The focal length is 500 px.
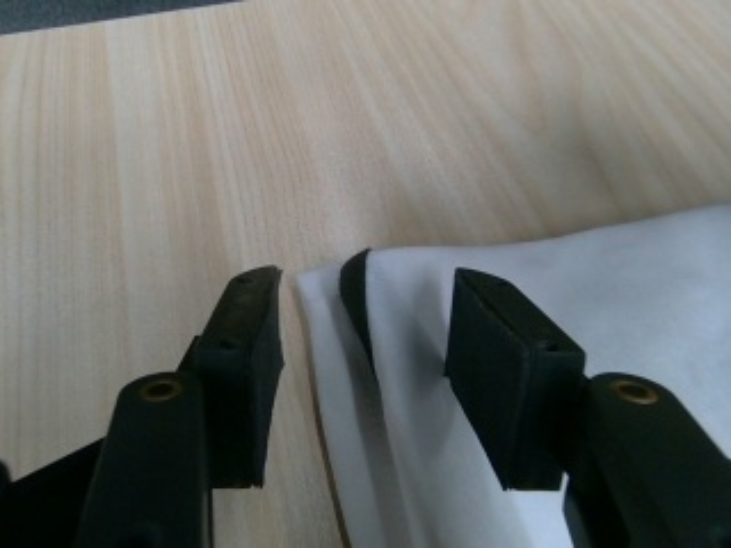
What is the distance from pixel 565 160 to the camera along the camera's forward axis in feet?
0.523

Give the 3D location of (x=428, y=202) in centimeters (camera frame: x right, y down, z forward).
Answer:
(1.8, -2.1, 14.8)

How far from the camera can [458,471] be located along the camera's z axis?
92mm

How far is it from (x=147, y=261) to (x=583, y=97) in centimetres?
14.9

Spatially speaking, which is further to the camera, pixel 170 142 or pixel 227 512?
pixel 170 142

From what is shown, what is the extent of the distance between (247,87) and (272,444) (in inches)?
4.43

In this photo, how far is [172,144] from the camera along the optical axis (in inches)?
5.80

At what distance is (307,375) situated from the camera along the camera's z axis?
0.122m

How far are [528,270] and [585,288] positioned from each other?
0.013m

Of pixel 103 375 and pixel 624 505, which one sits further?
pixel 103 375

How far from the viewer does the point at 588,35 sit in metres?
0.186

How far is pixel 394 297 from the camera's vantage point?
0.357ft

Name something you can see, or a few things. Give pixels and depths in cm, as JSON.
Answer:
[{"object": "cloth", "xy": [638, 300], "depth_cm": 11.9}]

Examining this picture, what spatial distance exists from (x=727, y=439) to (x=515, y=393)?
0.058 meters

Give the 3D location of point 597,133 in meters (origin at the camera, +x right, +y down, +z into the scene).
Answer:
(0.074, -0.045, 0.166)

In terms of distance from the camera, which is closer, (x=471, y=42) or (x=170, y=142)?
(x=170, y=142)

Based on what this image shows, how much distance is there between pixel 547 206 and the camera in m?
0.151

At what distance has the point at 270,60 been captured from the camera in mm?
167
